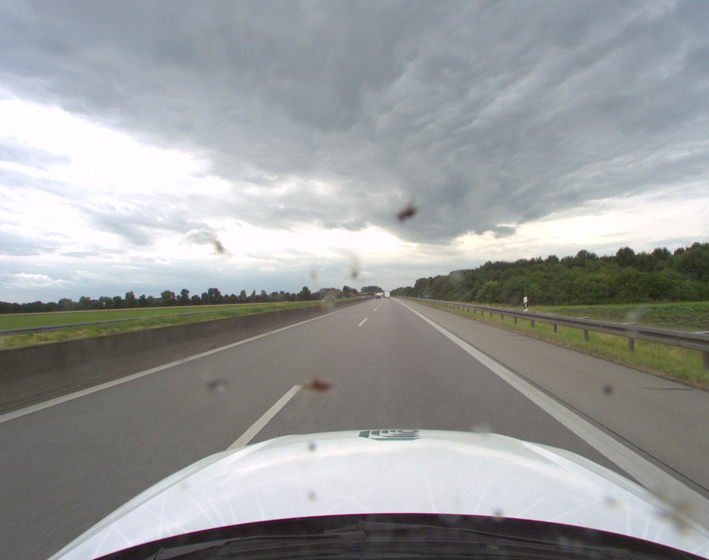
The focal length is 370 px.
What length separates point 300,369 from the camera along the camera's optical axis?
25.5 feet

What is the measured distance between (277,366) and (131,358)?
315 cm

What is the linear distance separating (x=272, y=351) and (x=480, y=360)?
573cm

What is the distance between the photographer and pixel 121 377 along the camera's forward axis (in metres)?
7.70

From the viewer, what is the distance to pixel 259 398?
18.7 ft

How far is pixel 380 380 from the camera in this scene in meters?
6.51

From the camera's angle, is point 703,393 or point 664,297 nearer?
point 703,393

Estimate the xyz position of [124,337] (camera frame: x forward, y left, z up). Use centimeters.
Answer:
(835, 496, -124)

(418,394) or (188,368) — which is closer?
(418,394)

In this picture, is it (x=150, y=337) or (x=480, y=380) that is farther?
(x=150, y=337)

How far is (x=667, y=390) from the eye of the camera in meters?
5.01

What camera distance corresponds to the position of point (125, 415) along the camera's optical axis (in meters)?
5.16

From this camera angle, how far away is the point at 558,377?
6136 millimetres

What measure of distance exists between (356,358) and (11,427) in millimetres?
5805

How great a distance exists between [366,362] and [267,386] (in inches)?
101

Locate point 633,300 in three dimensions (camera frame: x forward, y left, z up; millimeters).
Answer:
(58047, -47238, -3340)

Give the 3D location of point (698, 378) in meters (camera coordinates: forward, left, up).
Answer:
(5.37, -5.51, -1.56)

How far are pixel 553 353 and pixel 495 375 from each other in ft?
10.00

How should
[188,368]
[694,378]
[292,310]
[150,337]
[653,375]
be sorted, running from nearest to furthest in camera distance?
1. [694,378]
2. [653,375]
3. [188,368]
4. [150,337]
5. [292,310]

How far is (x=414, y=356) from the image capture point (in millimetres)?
8893

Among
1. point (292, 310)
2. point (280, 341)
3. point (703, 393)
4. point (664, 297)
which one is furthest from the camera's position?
point (664, 297)

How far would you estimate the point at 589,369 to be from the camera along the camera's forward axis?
21.9 ft

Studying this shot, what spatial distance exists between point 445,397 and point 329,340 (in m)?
7.81
